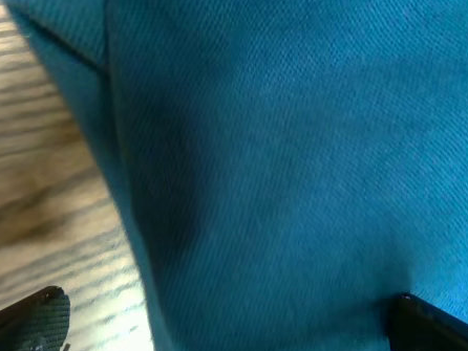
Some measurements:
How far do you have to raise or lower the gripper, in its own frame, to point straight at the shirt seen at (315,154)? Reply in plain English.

The shirt seen at (315,154) is 4.1 cm up.

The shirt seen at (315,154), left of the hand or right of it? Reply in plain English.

I'm going with right.

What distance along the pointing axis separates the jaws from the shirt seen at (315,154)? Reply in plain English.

Approx. 1.1 cm.

